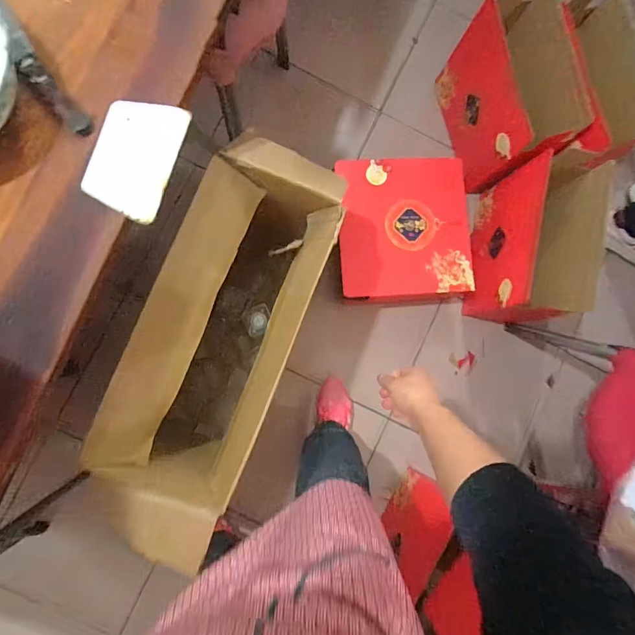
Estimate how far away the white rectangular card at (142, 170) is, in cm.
52.9
